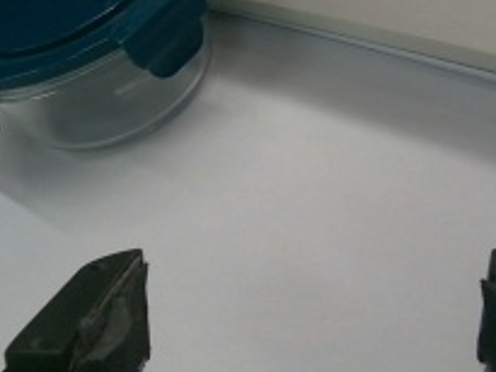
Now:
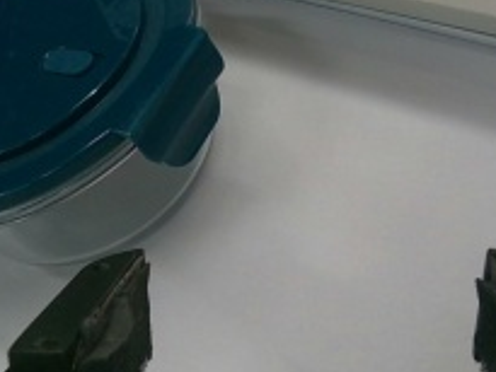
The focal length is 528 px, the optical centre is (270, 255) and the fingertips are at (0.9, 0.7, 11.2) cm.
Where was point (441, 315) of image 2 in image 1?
[438, 322]
